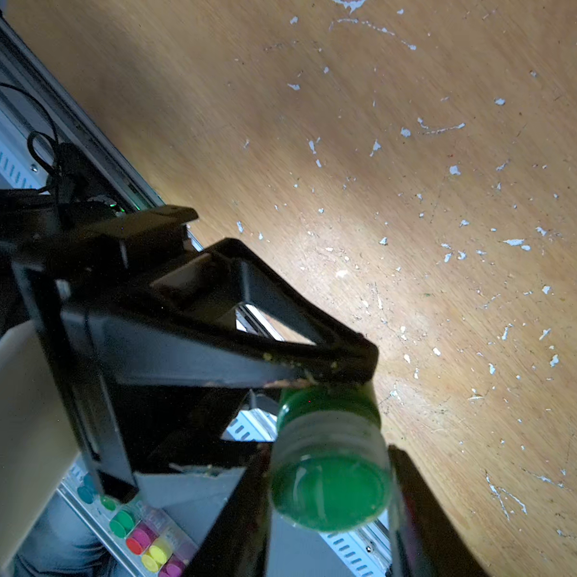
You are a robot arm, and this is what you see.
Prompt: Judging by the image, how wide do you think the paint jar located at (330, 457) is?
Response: 2.9 centimetres

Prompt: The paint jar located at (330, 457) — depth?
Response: 7.5 centimetres

